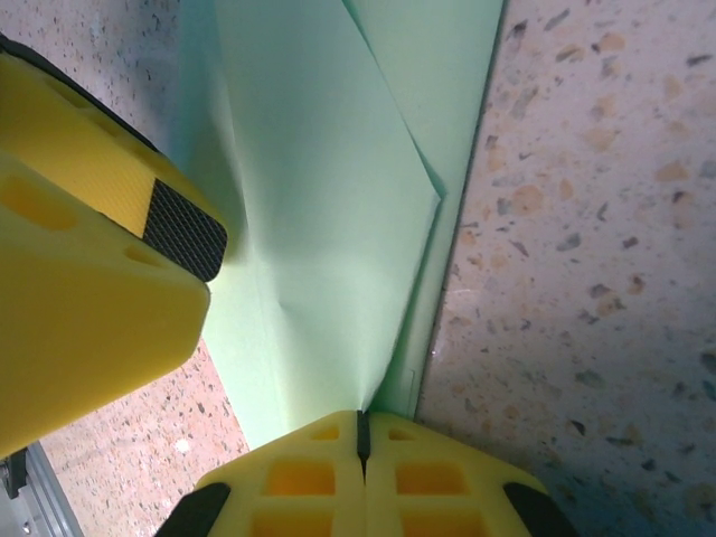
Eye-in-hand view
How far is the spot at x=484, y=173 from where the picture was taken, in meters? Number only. 0.071
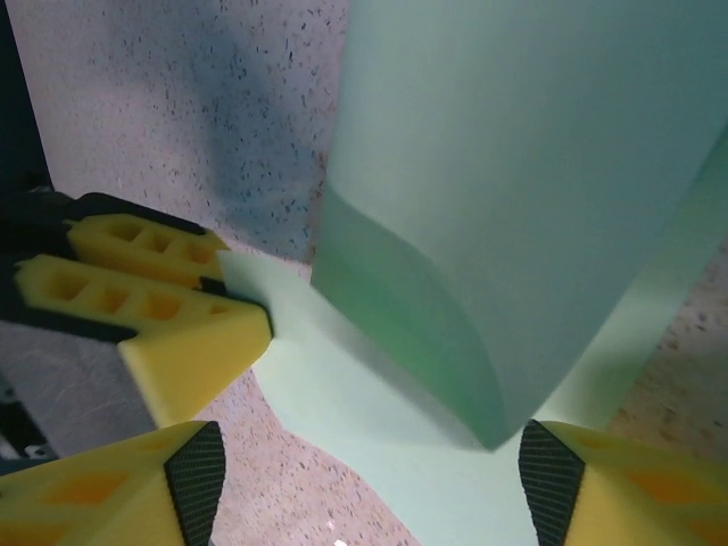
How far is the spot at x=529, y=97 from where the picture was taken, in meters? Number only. 0.087
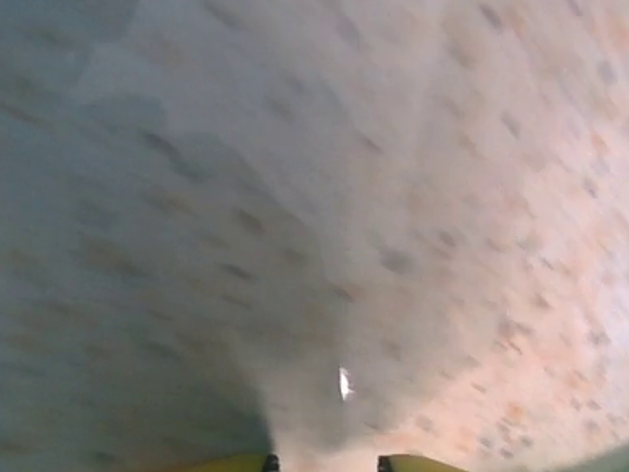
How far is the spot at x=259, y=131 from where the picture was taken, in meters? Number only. 0.072
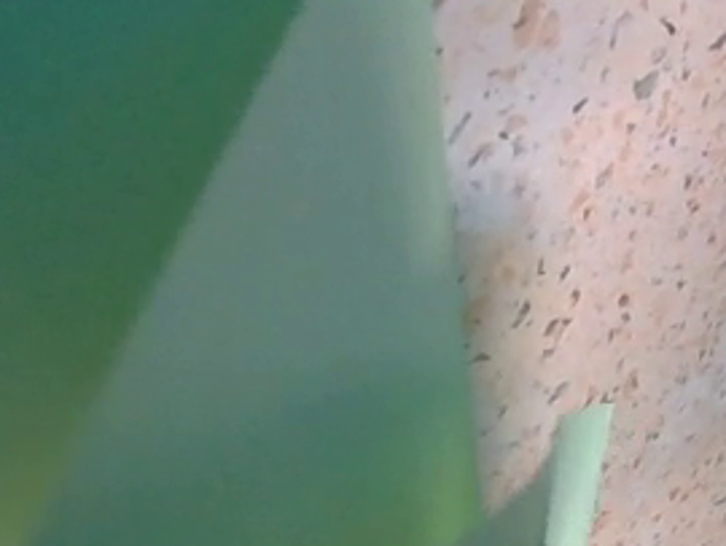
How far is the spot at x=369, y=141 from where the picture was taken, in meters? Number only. 0.086
